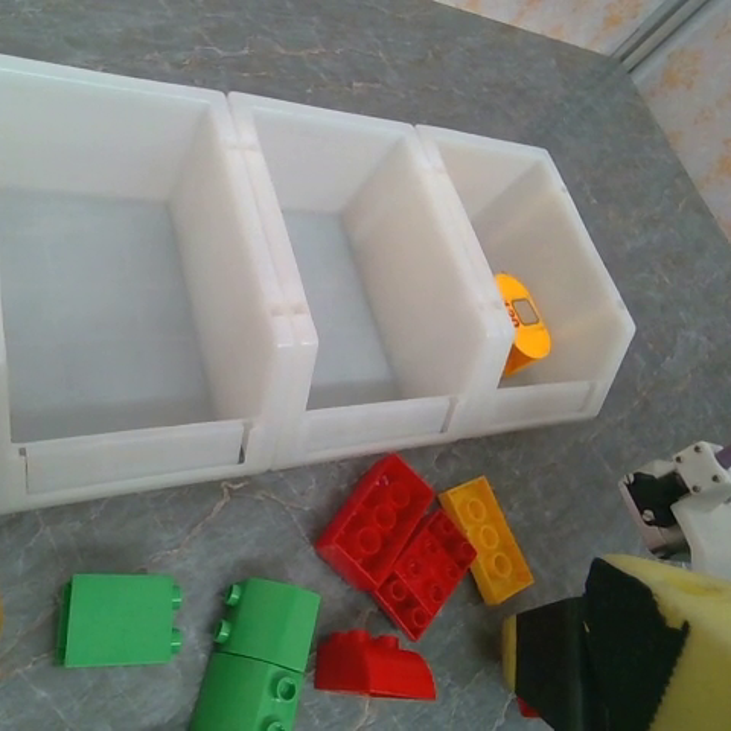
1. In the camera's image, would moving the green brick at (267, 625) straight to the left head it toward the green block at (114, 616)?
yes
2. Which side edge of the image is the green brick at (267, 625) not nearer to than the green block at (114, 616), right or left?
left
